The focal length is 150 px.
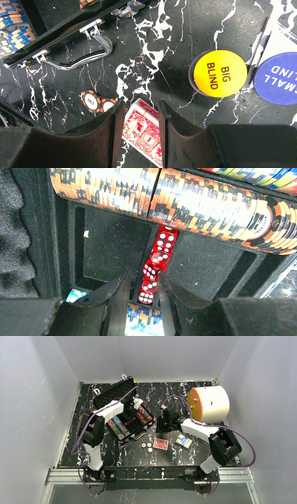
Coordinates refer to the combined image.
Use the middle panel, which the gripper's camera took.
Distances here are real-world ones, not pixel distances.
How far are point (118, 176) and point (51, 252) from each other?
9.7 centimetres

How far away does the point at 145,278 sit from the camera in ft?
0.520

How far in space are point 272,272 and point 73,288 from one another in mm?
196

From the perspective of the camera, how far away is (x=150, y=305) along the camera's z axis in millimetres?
176

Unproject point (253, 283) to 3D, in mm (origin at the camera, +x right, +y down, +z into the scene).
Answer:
(99, 28, 137)

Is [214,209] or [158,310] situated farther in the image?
[158,310]

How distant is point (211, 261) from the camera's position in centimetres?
16.1

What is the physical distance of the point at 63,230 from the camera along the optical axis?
130 mm

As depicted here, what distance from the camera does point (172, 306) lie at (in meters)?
0.070

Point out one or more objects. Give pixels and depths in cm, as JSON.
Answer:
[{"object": "black hard case", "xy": [112, 238], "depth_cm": 16.0}, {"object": "red translucent die", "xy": [147, 295], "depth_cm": 16.8}]

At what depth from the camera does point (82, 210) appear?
0.469ft

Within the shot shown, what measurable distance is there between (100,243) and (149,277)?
0.064 metres

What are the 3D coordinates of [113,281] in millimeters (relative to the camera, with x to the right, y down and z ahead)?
(-22, 19, 103)

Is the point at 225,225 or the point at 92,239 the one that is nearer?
the point at 225,225

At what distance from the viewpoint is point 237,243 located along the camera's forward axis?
0.114m

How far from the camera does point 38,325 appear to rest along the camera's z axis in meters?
0.030

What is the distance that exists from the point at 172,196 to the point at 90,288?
0.138m

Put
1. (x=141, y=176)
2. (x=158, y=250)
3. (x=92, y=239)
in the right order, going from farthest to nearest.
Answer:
1. (x=92, y=239)
2. (x=158, y=250)
3. (x=141, y=176)
